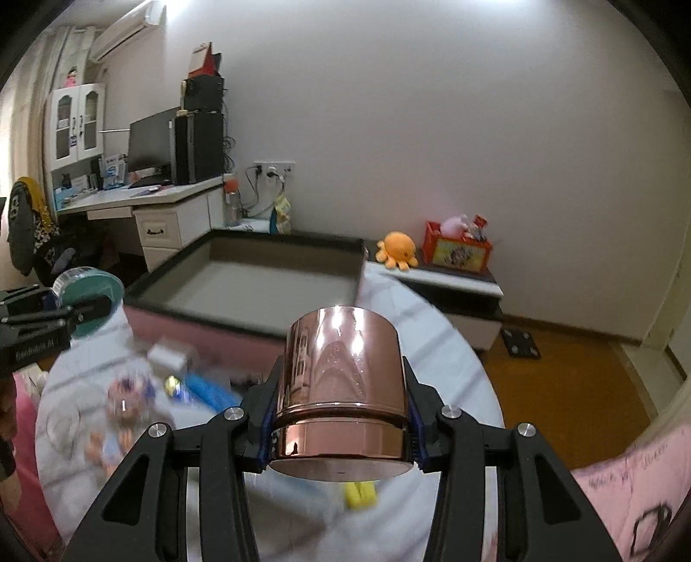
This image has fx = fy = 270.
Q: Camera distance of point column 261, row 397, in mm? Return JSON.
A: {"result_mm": 82}
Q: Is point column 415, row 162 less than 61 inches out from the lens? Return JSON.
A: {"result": true}
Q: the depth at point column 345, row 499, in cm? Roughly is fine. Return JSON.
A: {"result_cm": 15}
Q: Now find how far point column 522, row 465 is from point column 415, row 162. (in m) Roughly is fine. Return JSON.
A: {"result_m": 1.35}
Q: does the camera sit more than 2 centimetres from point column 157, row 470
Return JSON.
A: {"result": true}
